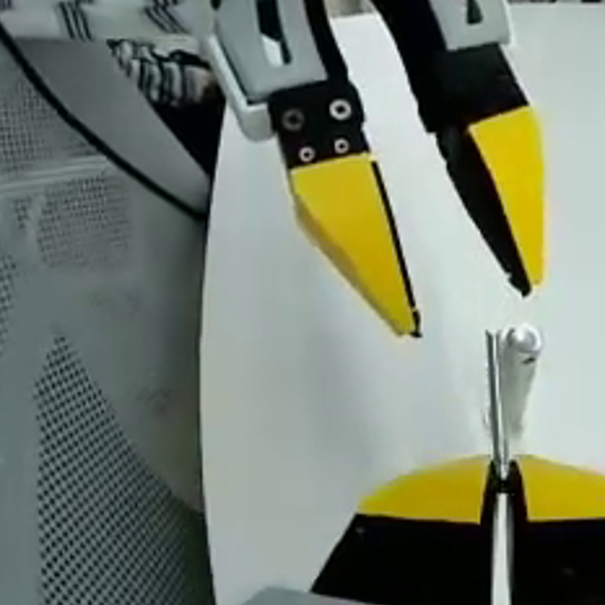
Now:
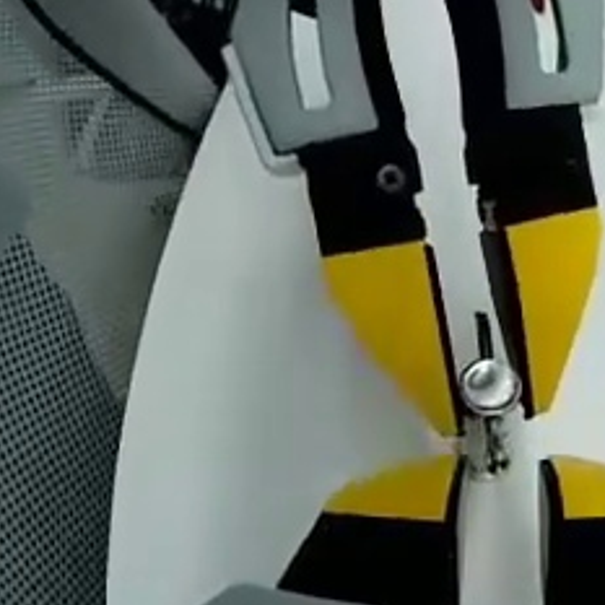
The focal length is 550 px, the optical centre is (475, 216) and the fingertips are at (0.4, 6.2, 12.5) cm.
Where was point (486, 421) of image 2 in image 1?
[521, 367]
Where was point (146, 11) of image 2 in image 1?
[143, 104]
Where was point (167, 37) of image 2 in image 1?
[162, 127]
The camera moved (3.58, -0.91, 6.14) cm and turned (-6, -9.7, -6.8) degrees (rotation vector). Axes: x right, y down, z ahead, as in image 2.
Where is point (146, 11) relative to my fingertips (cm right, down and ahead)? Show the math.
Match in image 1: (143, 104)
Lens distortion: too large to triangulate
Estimated depth: about 23.6 cm
Right of the camera: about -17.2 cm
Down from the camera: about -10.7 cm
Offset = (right, down, depth) - fingertips = (-17.2, -10.7, 23.6) - (0.4, 6.2, 12.5) = (-17.6, -16.9, 11.1) cm
Would closing now pinch that exact spot? no
